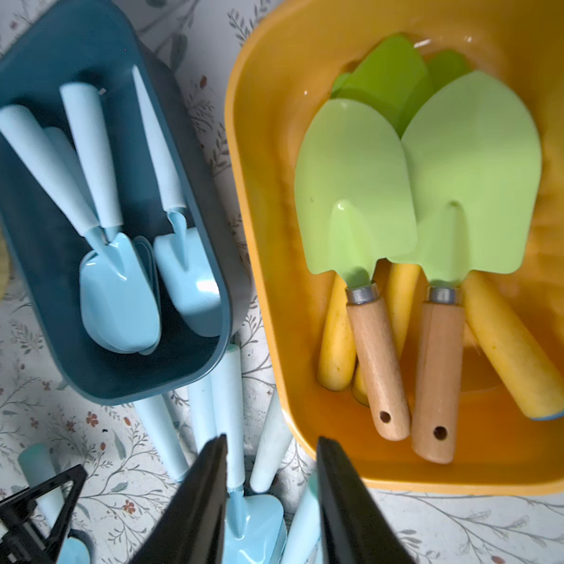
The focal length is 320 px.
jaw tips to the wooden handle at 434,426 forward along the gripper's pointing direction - 0.06 m
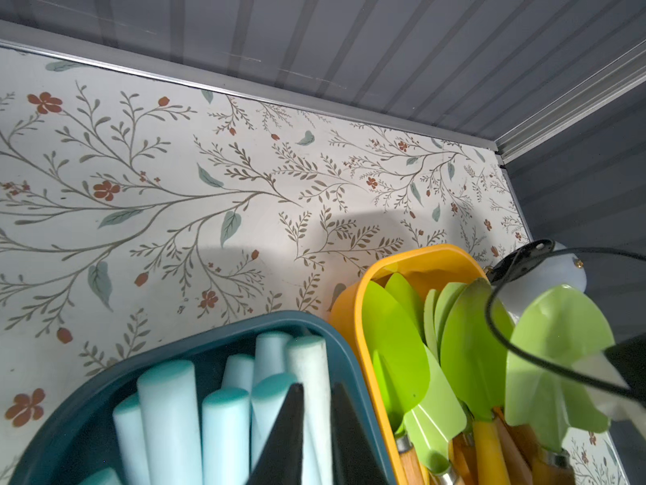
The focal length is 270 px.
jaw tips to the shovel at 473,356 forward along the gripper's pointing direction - 0.11 m
